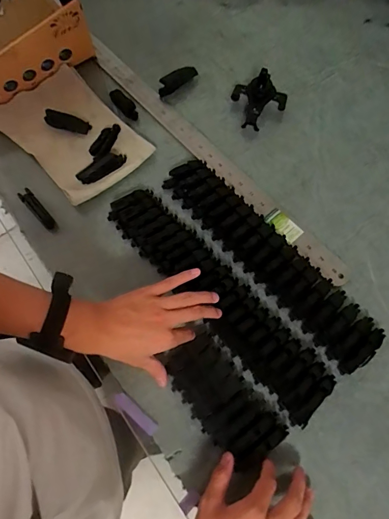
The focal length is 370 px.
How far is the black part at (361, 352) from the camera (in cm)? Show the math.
Edge pixels: (340, 374), (384, 333)
True span ≈ 8.0 cm
Apparent span = √((384 - 340)² + (374 - 333)²) = 60 px
Distance from the camera = focal length · true span / apparent span = 370 · 8.0 / 60 = 49.3 cm
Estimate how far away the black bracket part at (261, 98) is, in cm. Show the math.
Edge pixels: (241, 127), (285, 94)
True span ≈ 9.6 cm
Apparent span = √((285 - 241)² + (127 - 94)²) = 55 px
Distance from the camera = focal length · true span / apparent span = 370 · 9.6 / 55 = 64.6 cm
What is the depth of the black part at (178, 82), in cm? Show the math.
Edge pixels: (158, 93), (195, 68)
True span ≈ 8.2 cm
Apparent span = √((195 - 158)² + (93 - 68)²) = 45 px
Distance from the camera = focal length · true span / apparent span = 370 · 8.2 / 45 = 67.4 cm
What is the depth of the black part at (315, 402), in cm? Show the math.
Edge pixels: (333, 376), (292, 425)
True span ≈ 8.3 cm
Apparent span = √((333 - 292)² + (425 - 376)²) = 64 px
Distance from the camera = focal length · true span / apparent span = 370 · 8.3 / 64 = 48.0 cm
